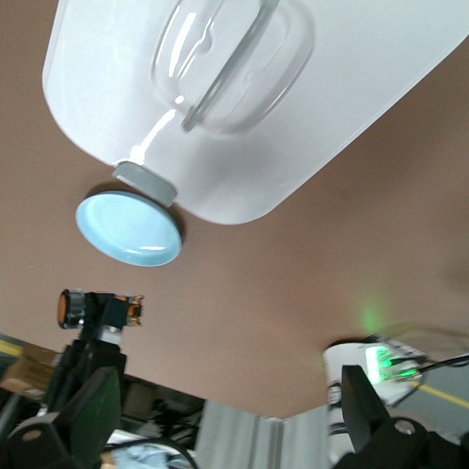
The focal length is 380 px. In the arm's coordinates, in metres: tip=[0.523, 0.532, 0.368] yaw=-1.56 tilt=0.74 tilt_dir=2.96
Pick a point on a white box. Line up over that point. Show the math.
White box: at (331, 106)
Spot straight below the gripper: (286, 110)
Gap right in the image ≈ 0.036 m
Gap up in the image ≈ 0.007 m
Image right, in the arm's axes = (cos(yaw), sin(yaw)) = (cos(-1.56), sin(-1.56)) = (0.011, -1.000)
Image up, in the arm's axes = (-sin(yaw), cos(yaw)) = (1.000, 0.011)
Move = gap right · image right + gap up · image up = 0.036 · (0.011, -1.000) + 0.007 · (1.000, 0.011) = (0.007, -0.036) m
Goal = tip + move = (0.523, 0.532) + (0.007, -0.036) = (0.530, 0.496) m
Length of the move = √(0.007² + (-0.036)²) = 0.037 m
Lined up before moving (within 0.02 m)? 0.037 ≥ 0.02, so no
